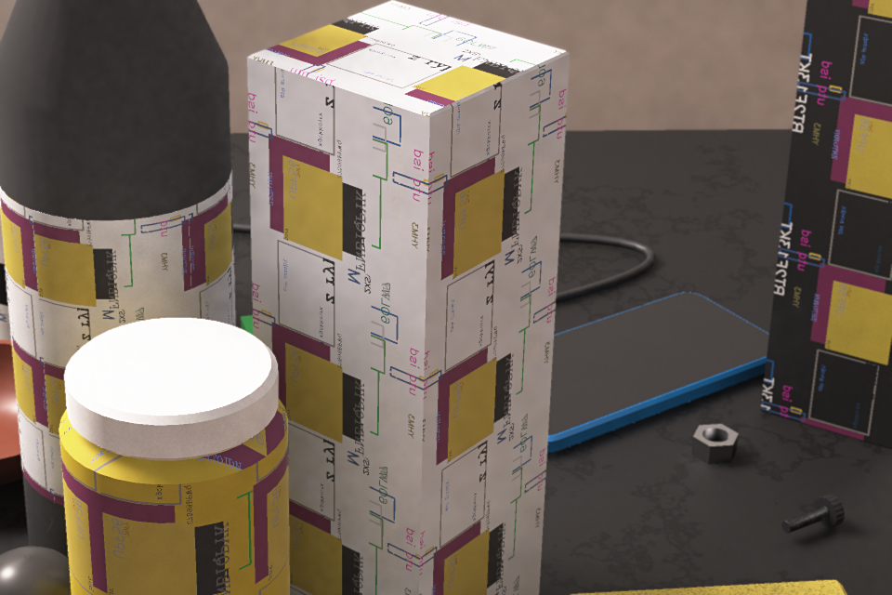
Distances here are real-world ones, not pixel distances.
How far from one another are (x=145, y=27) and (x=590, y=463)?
0.274 metres

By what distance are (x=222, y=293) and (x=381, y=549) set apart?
101mm

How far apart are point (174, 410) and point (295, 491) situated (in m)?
0.107

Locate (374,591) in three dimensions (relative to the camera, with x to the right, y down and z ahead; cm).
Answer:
(-2.3, 9.6, 65.9)

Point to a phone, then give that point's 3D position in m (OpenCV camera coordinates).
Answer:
(647, 364), at (0.085, 0.028, 0.847)

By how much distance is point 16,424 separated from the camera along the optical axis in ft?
2.625

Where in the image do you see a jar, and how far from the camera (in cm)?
(176,463), 57.3 cm

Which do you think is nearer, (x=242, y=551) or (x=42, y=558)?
(x=242, y=551)

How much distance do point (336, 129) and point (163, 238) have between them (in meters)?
0.079

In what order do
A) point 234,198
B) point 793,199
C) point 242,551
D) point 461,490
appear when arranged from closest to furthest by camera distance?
point 242,551 < point 461,490 < point 793,199 < point 234,198

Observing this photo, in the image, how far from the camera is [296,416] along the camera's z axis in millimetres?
653

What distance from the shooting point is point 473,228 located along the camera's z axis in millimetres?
605

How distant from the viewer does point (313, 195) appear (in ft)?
2.004

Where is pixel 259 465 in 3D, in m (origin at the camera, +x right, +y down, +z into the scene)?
(-0.054, 0.049, 0.584)

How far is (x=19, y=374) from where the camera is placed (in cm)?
67.7

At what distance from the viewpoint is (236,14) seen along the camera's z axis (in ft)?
3.929

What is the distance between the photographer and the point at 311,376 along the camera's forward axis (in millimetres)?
641

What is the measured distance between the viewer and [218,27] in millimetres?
1200

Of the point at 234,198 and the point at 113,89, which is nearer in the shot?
the point at 113,89
